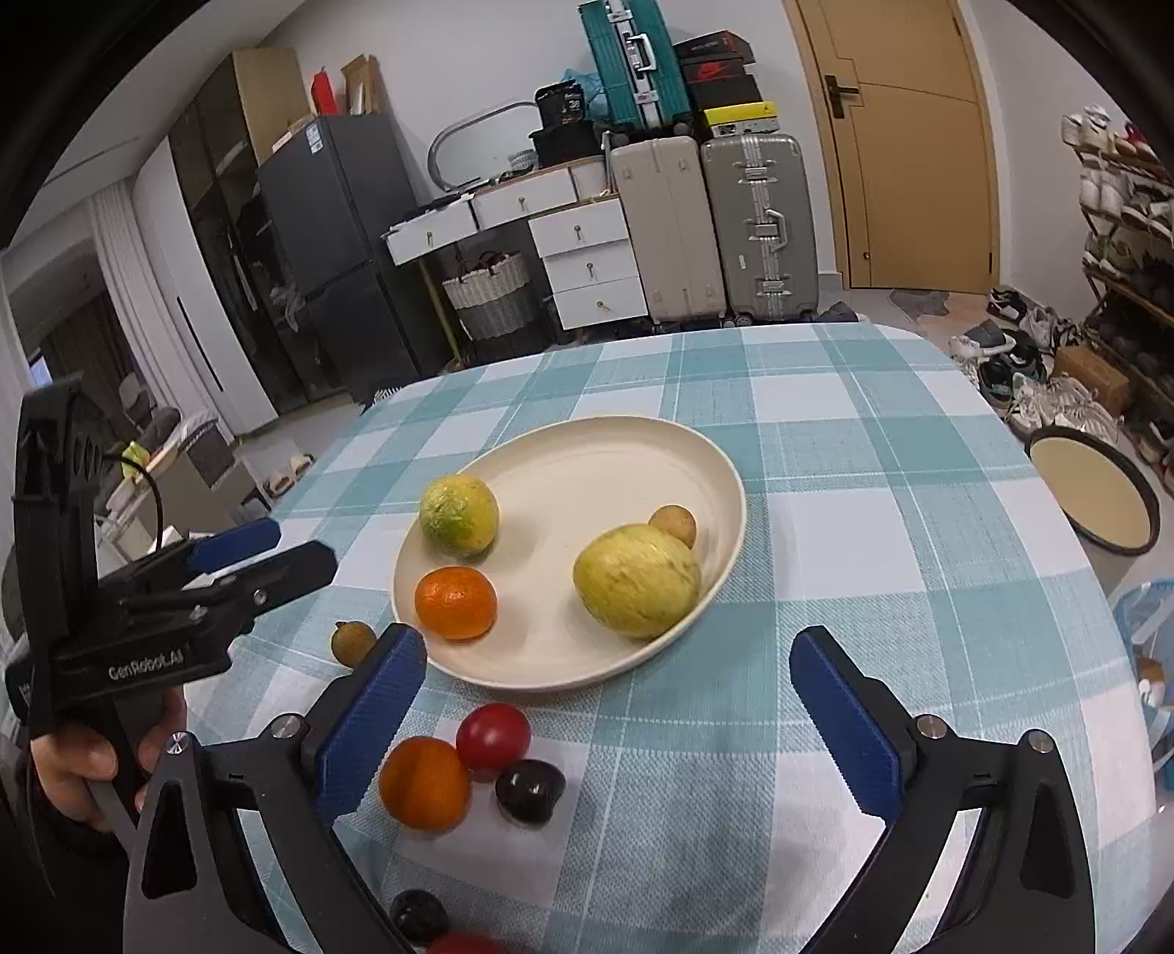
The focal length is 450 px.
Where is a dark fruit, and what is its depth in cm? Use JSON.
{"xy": [530, 789], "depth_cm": 15.8}
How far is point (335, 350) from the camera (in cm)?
235.6
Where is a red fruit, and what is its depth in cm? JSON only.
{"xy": [494, 736], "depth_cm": 17.5}
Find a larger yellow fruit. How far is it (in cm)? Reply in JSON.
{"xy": [635, 580], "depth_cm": 19.3}
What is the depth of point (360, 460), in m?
0.517
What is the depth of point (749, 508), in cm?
28.5
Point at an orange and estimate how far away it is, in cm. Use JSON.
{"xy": [456, 604], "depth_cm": 22.9}
